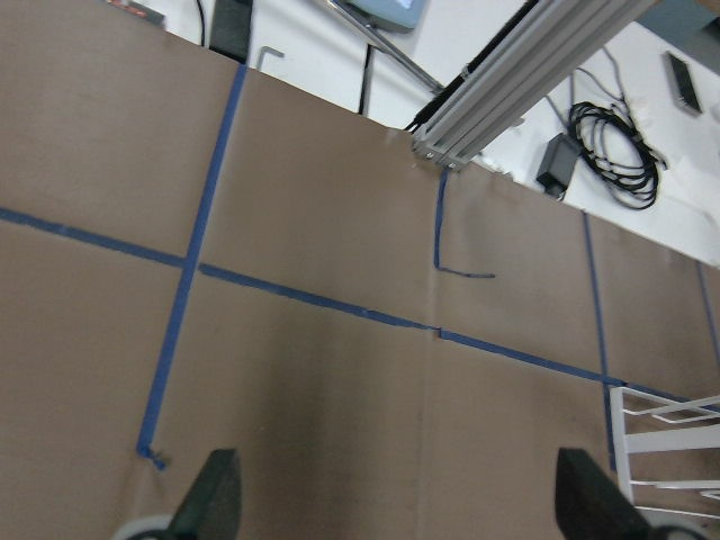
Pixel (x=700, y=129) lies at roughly 45.3 in from the camera.
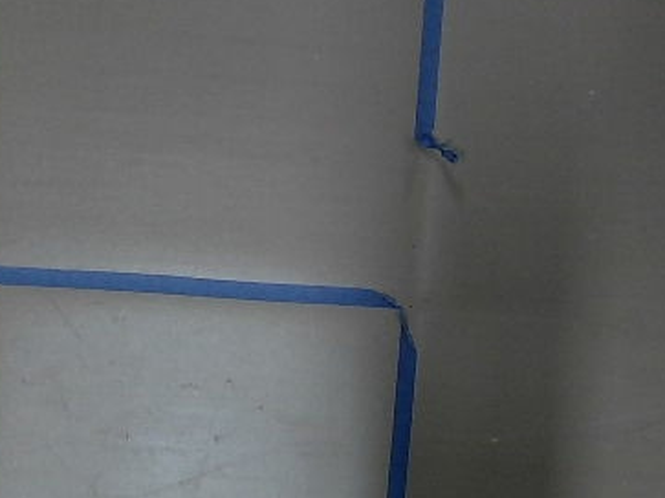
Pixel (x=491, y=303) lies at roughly 18.0 in from the camera.
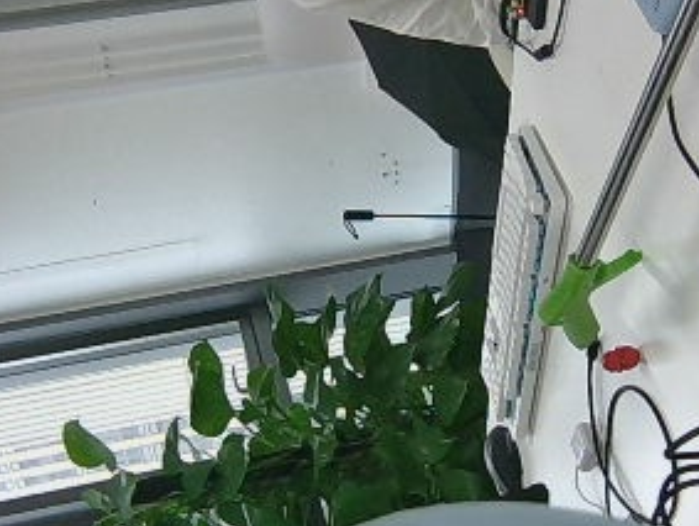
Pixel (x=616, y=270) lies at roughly 40.4 in from the camera.
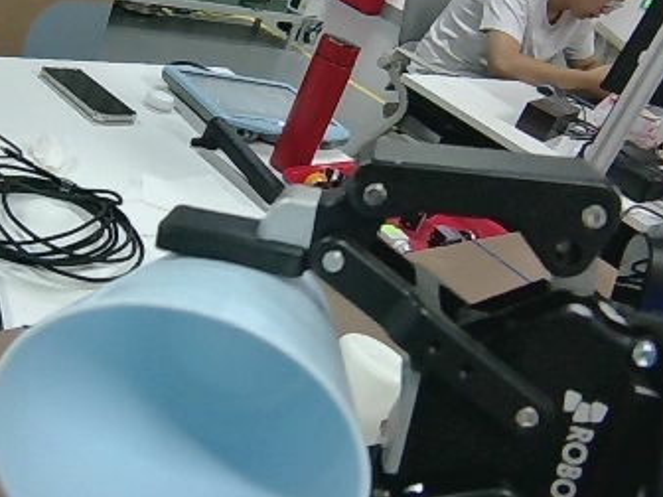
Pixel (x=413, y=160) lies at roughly 8.6 in from the camera.
